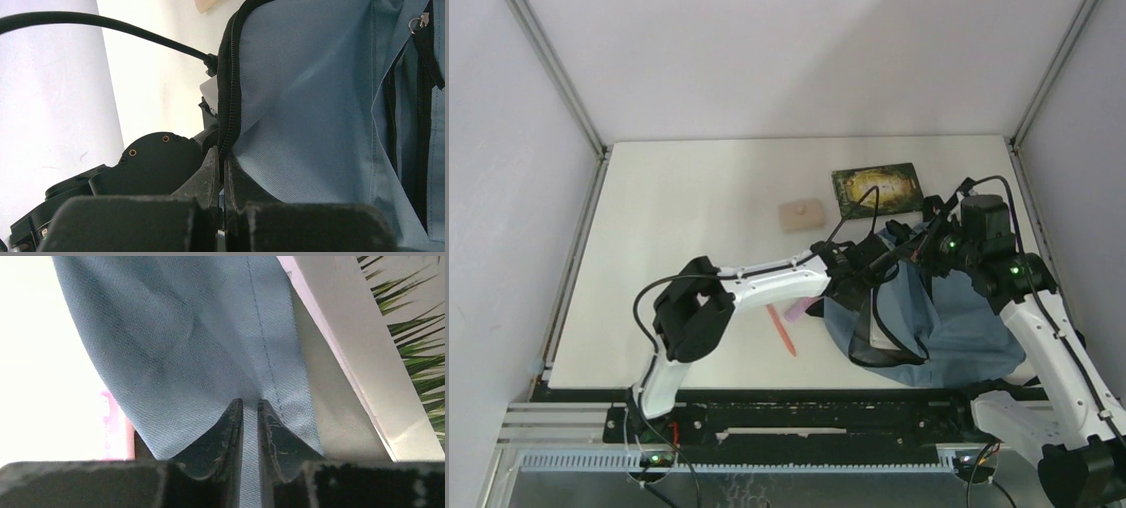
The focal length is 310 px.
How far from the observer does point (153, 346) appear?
15.9 cm

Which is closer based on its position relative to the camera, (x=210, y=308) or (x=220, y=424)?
(x=220, y=424)

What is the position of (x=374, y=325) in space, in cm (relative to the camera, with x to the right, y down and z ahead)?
(5.5, -2.0, 10.6)

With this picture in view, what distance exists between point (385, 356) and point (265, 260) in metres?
0.070

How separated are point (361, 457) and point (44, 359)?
0.619 ft

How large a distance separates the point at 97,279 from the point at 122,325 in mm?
23

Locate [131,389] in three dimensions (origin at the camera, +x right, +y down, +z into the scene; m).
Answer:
(-0.046, 0.003, 0.163)

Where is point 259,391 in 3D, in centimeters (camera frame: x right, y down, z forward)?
(2.0, 0.5, 16.1)

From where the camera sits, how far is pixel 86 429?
0.677 feet

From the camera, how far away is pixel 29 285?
16.9cm

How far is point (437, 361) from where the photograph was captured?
4.28 inches

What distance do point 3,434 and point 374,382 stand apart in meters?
0.225

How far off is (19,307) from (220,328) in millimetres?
110

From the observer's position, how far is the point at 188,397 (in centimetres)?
16.5

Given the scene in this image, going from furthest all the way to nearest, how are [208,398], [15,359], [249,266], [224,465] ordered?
[15,359], [208,398], [249,266], [224,465]

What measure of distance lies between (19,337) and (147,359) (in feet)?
0.261

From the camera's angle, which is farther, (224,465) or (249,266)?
(249,266)

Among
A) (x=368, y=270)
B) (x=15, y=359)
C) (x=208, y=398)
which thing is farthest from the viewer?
(x=15, y=359)

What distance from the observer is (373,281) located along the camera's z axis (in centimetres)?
9.9

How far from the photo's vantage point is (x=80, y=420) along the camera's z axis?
204mm

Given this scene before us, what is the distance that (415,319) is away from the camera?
0.103m

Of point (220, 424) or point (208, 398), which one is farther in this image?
point (208, 398)

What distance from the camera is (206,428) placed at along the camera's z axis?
0.168m
